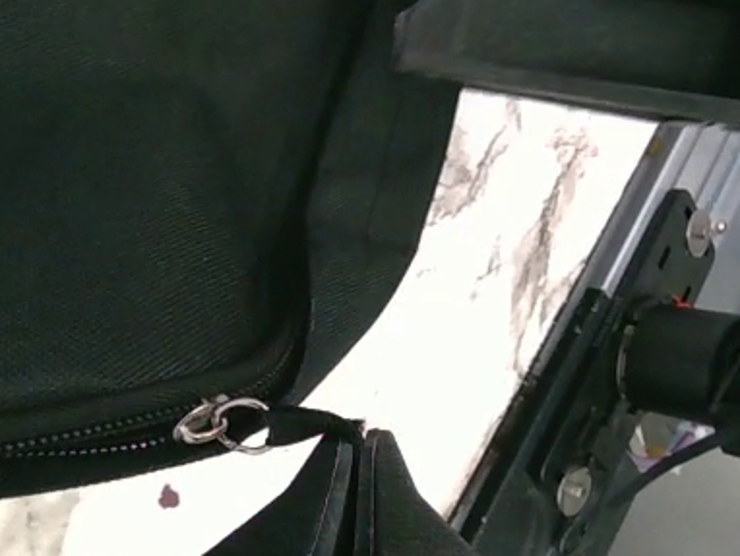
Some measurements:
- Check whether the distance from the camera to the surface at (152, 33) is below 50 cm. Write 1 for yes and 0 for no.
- 1
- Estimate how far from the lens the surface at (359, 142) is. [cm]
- approx. 28.0 cm
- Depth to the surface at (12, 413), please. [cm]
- approx. 18.6 cm
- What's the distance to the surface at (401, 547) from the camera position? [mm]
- approx. 84 mm
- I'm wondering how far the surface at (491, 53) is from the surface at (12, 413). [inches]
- approx. 5.6 in
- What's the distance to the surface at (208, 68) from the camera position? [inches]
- approx. 9.3 in
